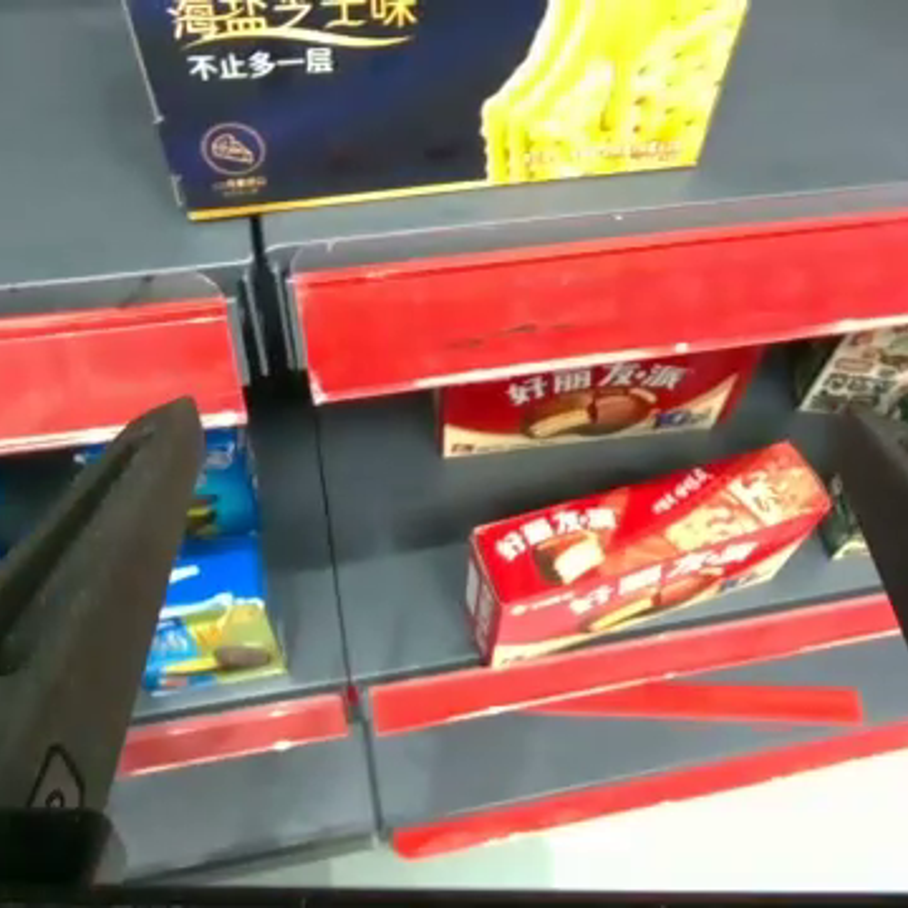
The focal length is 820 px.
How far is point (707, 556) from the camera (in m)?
0.535
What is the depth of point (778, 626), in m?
0.611
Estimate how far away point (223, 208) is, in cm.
24.1
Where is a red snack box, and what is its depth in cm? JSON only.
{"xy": [616, 556], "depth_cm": 51.3}
